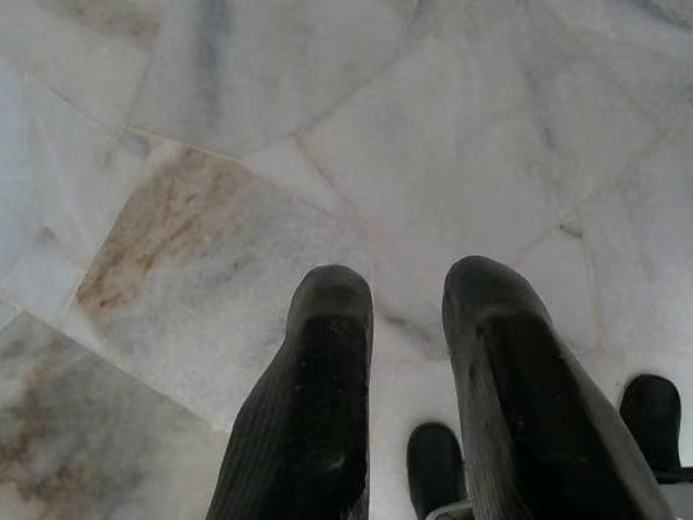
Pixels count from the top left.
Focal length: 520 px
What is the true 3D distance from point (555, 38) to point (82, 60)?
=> 66.5 cm
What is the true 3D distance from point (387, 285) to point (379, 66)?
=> 30.0 cm
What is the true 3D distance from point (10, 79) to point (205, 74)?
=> 28.7 cm
